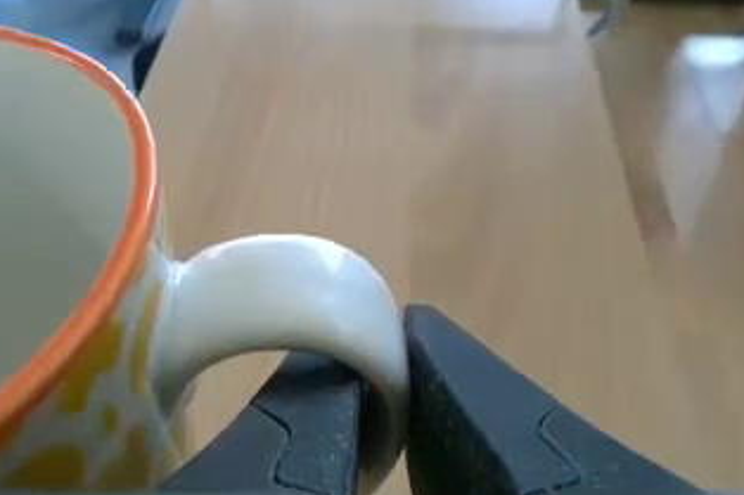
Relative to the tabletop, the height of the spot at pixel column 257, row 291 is 0.126 metres.
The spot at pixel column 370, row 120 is 0.000 metres above the tabletop.
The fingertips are 0.109 metres off the tabletop.
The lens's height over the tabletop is 0.200 metres.
